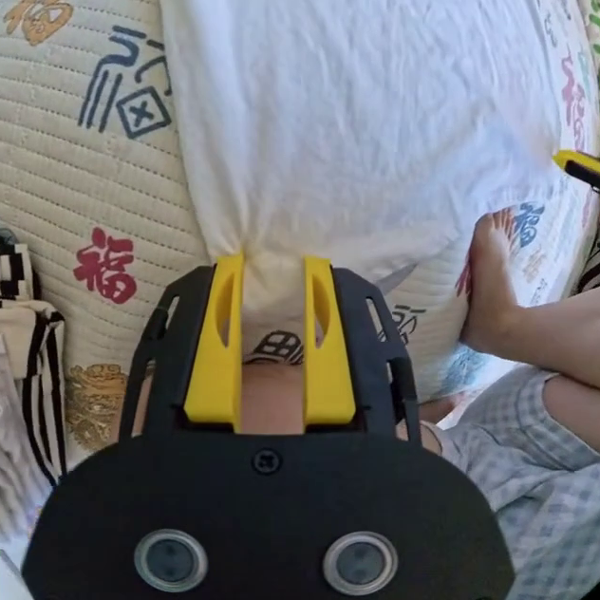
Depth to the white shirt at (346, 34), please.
0.130 metres
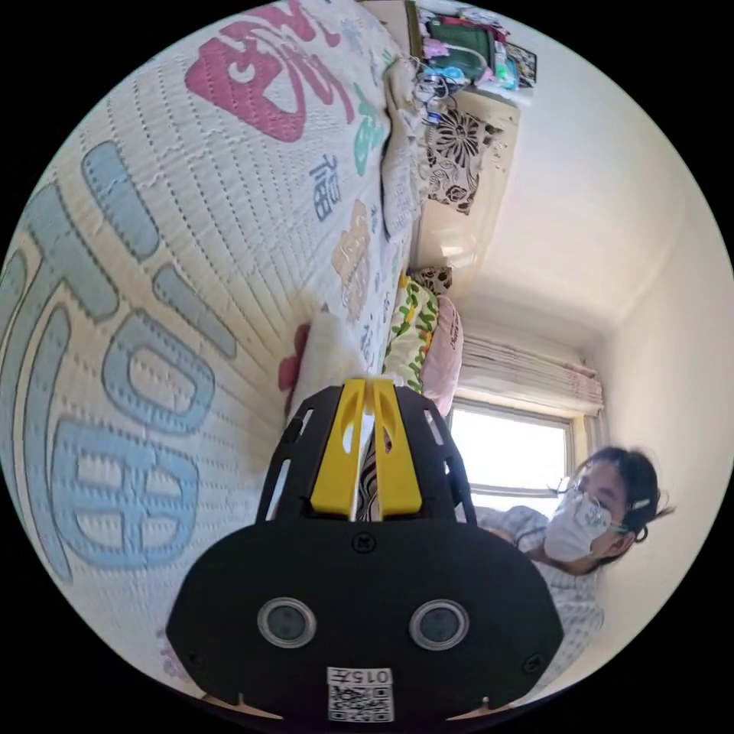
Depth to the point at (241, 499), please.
0.136 metres
